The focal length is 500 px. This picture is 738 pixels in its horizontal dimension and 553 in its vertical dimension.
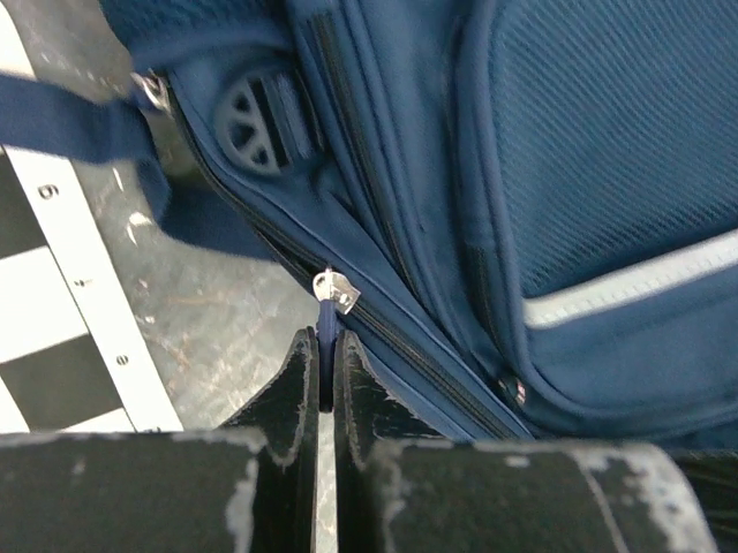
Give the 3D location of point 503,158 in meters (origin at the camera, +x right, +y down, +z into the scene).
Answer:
(0.036, -0.032, 0.137)

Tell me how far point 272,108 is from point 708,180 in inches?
5.22

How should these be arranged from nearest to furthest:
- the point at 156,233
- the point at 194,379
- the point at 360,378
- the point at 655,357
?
the point at 360,378, the point at 655,357, the point at 156,233, the point at 194,379

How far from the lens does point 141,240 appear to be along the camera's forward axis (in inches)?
7.64

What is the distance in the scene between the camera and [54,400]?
0.195 m

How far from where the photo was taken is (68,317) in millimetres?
189

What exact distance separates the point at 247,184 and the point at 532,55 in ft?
0.271

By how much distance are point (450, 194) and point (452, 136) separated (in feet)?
0.053

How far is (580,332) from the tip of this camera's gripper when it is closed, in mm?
80

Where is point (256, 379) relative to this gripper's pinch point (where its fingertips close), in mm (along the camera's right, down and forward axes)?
(-40, 29, 79)

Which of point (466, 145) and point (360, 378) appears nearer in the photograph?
point (360, 378)

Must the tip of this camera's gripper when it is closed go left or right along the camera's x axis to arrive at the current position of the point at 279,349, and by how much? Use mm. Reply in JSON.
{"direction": "left", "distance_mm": 30}

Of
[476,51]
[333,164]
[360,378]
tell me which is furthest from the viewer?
[333,164]

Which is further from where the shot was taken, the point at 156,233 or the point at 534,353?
the point at 156,233

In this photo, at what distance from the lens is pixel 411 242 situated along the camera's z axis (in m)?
0.148

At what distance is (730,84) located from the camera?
0.151 m

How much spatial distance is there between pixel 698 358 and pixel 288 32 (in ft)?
0.553

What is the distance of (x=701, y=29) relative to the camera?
0.143 metres

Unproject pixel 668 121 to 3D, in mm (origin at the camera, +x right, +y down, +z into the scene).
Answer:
(86, -45, 149)

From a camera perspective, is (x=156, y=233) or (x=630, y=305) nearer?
(x=630, y=305)

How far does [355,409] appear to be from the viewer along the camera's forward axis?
0.283 feet

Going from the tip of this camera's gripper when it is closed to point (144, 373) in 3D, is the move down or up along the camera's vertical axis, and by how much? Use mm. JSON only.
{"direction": "down", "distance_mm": 23}

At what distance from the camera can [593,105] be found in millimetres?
140

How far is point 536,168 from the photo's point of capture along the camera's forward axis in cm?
14.1

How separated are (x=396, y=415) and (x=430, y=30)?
3.91 inches

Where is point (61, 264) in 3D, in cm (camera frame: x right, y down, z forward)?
(-11.9, -0.5, 18.4)

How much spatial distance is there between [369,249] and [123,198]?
0.105 meters
